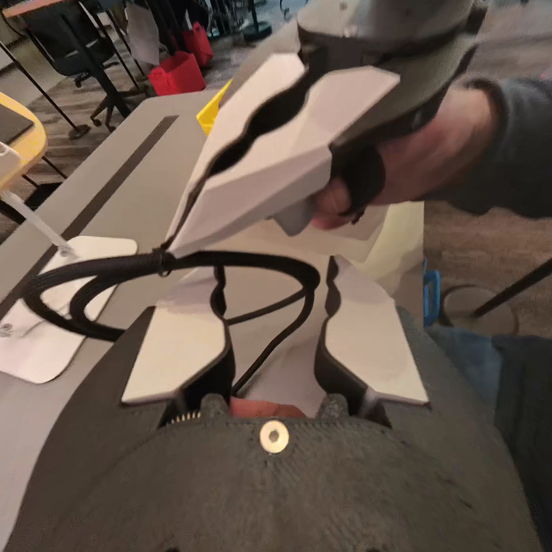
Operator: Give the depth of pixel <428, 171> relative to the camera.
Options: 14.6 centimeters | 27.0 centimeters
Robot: 14.6 centimeters
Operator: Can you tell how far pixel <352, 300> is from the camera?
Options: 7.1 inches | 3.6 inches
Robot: 3.6 inches
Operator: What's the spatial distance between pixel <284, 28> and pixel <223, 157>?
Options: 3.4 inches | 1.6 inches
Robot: 3.4 inches
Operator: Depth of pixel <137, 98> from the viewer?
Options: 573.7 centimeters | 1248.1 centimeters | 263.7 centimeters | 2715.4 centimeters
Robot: 263.7 centimeters
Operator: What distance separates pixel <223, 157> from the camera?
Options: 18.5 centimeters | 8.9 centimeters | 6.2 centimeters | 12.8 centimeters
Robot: 8.9 centimeters
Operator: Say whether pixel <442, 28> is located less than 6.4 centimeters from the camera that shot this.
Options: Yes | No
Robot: No
